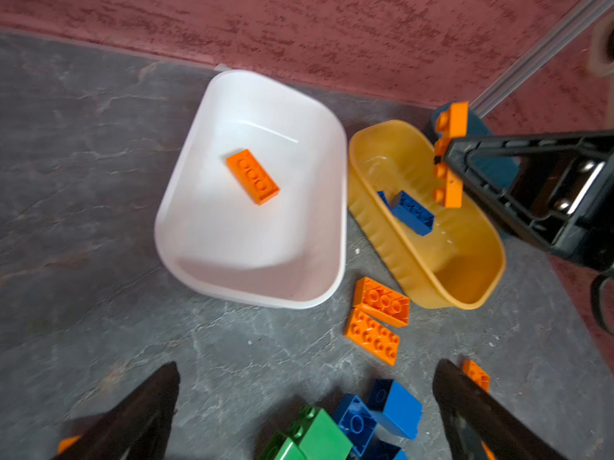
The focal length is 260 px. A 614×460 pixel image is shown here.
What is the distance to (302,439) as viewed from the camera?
207 mm

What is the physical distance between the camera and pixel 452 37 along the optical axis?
0.47 meters

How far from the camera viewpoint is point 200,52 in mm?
378

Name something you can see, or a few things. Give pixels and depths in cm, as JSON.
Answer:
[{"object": "blue brick", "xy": [413, 212], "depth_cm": 37.7}]

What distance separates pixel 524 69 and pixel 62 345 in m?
0.87

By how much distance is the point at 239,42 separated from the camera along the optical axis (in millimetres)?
380

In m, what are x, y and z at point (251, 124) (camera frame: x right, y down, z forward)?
(-0.074, -0.132, 0.345)

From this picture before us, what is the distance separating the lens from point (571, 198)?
0.470 ft

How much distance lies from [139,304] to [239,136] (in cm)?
21.3

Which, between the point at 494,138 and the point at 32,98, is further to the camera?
the point at 32,98

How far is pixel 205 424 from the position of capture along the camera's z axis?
212 millimetres

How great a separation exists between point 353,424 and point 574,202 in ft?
0.77

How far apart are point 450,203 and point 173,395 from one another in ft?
0.60

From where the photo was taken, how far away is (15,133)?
24.2 centimetres

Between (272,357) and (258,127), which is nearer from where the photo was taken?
(272,357)

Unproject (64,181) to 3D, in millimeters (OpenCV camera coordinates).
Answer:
(-228, -42, 242)

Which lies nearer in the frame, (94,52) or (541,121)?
(94,52)

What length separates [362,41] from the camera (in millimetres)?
428
